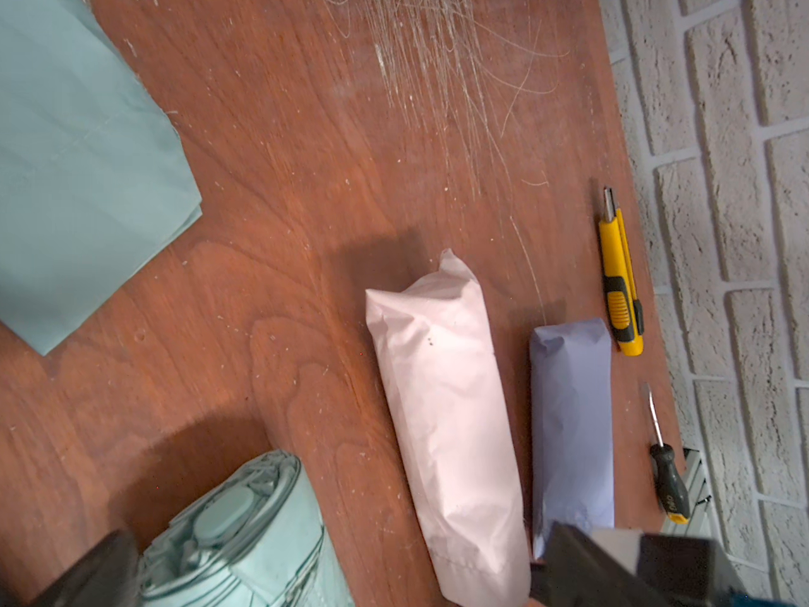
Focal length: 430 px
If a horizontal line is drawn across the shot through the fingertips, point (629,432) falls above it.
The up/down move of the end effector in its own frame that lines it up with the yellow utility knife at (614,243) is 4.6 cm down.
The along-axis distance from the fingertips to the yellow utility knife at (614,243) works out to 31.3 cm.
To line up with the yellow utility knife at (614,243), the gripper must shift right.
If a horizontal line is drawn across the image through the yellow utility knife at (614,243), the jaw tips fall below it.
